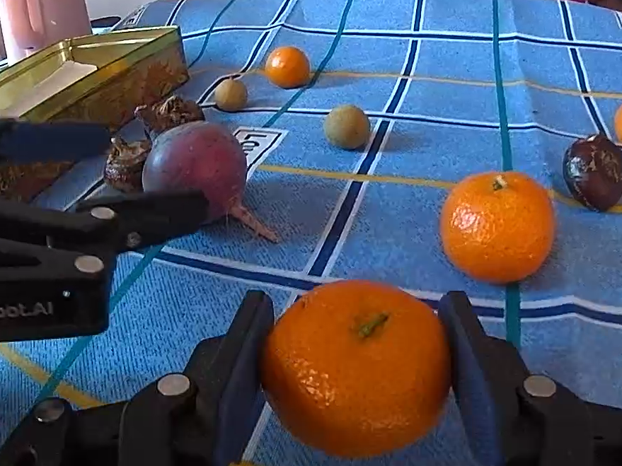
(1) If my eyes are on the dark fruit at 593,160 and I'm where the camera is, should I glance right or left to spot the small tan fruit at 345,125?
Solution: Left.
(2) If you trim the photo inward from its right edge, which gets cut off first, the dark fruit at 593,160 or the small tan fruit at 345,125?
Solution: The dark fruit.
(3) If the image were displayed upside down on a monitor, which of the small tan fruit at 345,125 or the large orange at 356,358 would a viewer see further up the screen?
Solution: The large orange.
(4) To drag a selection box from the center of the dark fruit at 593,160 to the center of the large orange at 356,358 in top-origin pixel coordinates, would the y displacement be positive or negative?
Solution: Positive.
